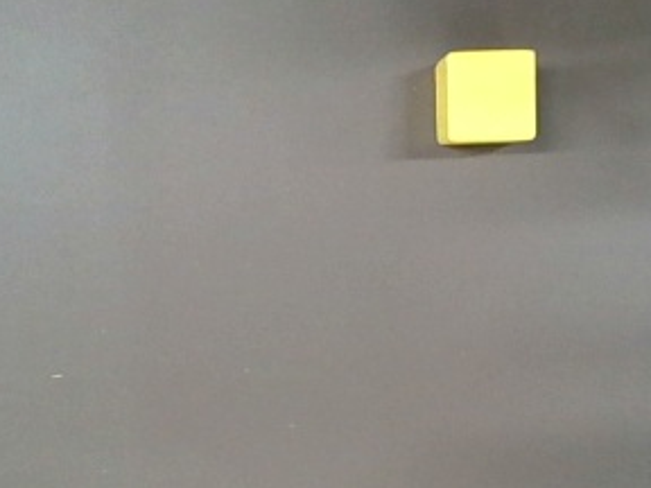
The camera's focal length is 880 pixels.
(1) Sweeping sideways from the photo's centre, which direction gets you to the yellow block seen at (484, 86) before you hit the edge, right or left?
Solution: Right.
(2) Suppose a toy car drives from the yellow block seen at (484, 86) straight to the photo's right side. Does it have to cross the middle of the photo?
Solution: No.
